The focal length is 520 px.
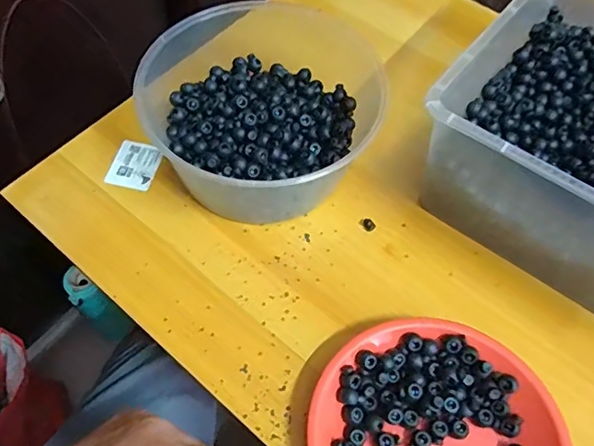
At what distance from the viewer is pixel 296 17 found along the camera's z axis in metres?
0.596

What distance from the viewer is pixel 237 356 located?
44.7 cm

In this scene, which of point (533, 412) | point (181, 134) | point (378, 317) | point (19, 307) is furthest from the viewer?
point (19, 307)

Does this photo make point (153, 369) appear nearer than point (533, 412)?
No

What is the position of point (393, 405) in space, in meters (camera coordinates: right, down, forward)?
(0.077, 0.148, 0.416)

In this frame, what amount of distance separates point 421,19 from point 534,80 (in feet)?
0.598

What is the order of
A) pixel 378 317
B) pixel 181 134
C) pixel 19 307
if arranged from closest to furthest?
pixel 378 317 < pixel 181 134 < pixel 19 307

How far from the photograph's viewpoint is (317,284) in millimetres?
488

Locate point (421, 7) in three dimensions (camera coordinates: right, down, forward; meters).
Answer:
(0.155, -0.269, 0.688)

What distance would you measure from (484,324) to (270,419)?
21.2 centimetres

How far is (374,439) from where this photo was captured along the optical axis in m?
0.407

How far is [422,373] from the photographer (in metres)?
0.435

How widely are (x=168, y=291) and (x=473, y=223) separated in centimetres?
29.0

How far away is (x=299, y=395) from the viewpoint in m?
0.432

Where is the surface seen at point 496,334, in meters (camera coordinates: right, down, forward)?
(0.179, 0.101, 0.474)

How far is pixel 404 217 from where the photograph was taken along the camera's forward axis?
530 mm

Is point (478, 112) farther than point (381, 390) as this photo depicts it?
Yes

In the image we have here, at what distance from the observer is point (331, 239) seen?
1.684 feet

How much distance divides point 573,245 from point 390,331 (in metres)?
0.170

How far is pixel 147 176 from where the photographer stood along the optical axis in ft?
1.785

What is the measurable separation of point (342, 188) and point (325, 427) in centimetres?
24.3

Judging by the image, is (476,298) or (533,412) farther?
(476,298)

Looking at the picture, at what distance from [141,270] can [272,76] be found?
0.251m
